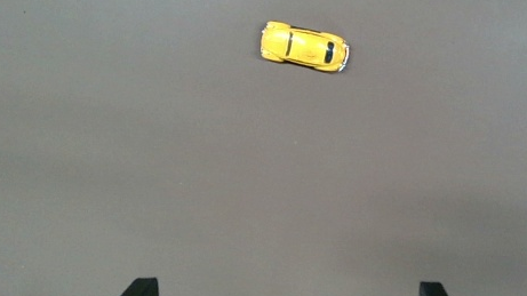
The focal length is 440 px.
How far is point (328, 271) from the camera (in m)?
0.623
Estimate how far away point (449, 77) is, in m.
0.575
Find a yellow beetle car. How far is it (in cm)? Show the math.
Pixel: (285, 42)
Endpoints: (262, 38), (348, 56)
Size in the image = √((348 − 262)² + (56 − 38)²) = 88 px
Physical size ≈ 10.8 cm
Depth = focal length × physical size ÷ size in the image = 440 × 10.8 ÷ 88 = 54.0 cm
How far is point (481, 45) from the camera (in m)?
0.568
